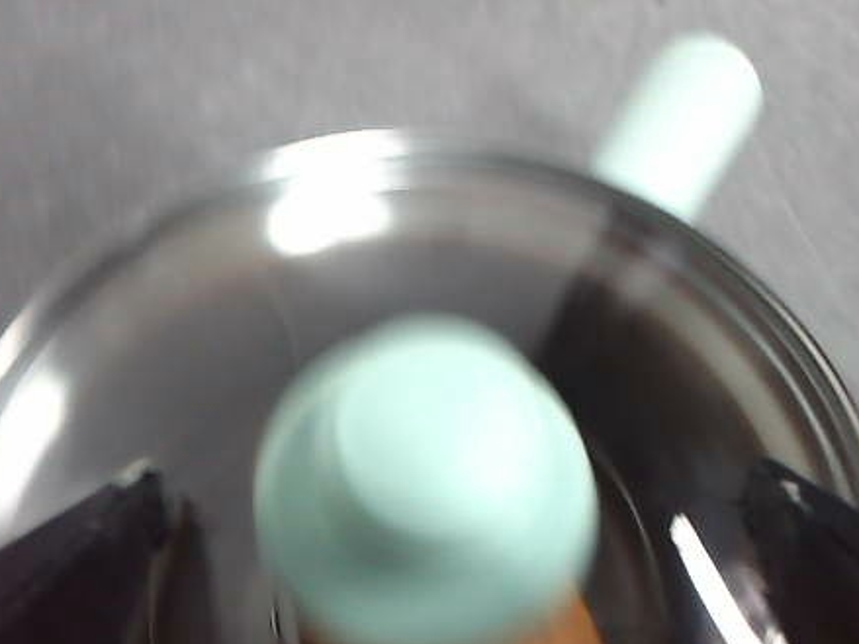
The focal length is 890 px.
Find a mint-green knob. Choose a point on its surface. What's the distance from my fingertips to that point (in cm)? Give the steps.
Where the fingertips would meet: at (462, 492), depth ≈ 12.3 cm
Mint-green knob: at (425, 492), depth ≈ 10.8 cm
Forward = object depth - fingertip depth = 10.8 - 12.3 = -1.5 cm
Right of the fingertips ≈ -0.5 cm
Down from the fingertips ≈ -0.4 cm
Straight-line distance = sqrt(forward^2 + right^2 + down^2) = sqrt((-1.5)^2 + (-0.5)^2 + (-0.4)^2) = 1.6 cm
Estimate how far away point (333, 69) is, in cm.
38.4
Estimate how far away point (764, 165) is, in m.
0.37
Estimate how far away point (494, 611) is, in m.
0.12
